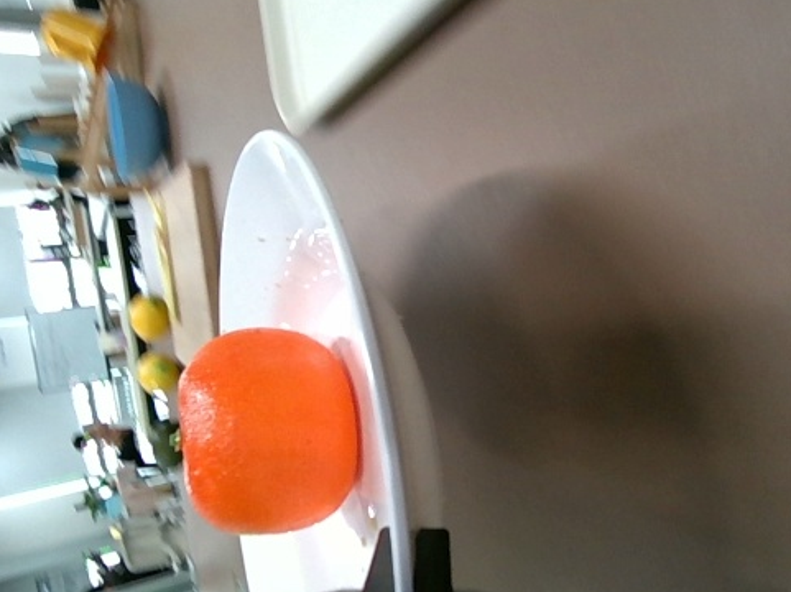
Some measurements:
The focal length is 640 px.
depth order the plate seen at (286, 263) vs the orange seen at (268, 420) - farther: plate
the orange seen at (268, 420) width across (millimetres): 56
